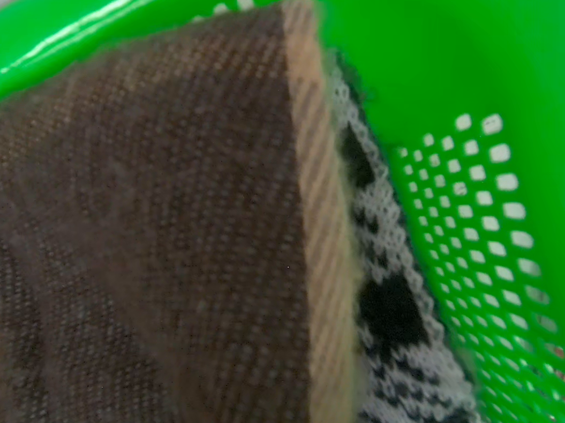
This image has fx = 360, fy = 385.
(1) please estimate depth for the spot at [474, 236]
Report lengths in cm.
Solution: 11.7 cm
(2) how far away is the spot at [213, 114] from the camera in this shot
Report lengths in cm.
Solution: 6.5 cm
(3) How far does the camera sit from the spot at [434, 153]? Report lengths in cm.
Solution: 12.0 cm
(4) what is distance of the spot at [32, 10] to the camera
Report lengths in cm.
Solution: 9.3 cm
